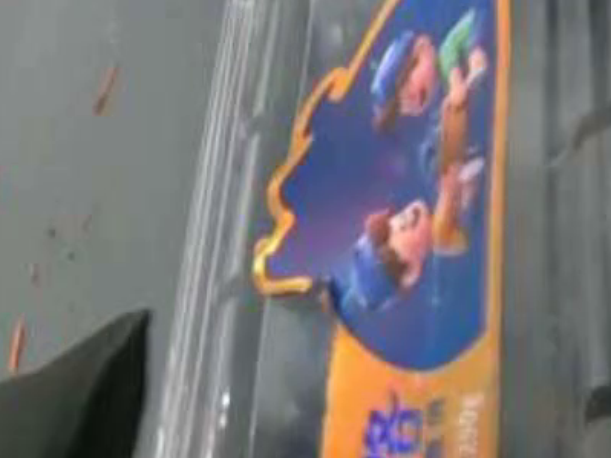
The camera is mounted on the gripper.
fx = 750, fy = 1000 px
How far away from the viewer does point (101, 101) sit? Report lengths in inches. 11.8 in
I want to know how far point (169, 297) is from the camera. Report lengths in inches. 8.8 in
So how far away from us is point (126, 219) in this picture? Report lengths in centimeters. 25.5 cm
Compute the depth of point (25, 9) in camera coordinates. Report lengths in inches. 15.3 in
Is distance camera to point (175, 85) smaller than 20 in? yes
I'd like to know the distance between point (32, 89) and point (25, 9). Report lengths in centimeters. 6.0 cm
